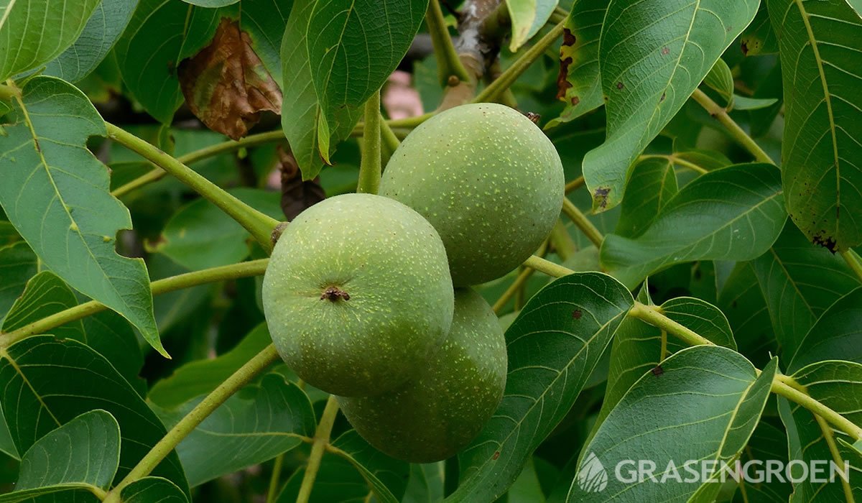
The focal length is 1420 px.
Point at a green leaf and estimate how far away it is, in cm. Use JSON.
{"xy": [704, 223], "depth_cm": 39.1}
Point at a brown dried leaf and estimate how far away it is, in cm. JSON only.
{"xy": [228, 82], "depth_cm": 39.2}
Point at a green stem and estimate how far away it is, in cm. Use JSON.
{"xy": [199, 157], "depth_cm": 44.7}
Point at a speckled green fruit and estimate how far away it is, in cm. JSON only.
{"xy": [358, 294], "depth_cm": 30.6}
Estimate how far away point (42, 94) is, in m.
0.337
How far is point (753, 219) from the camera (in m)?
0.387
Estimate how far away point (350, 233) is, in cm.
31.0
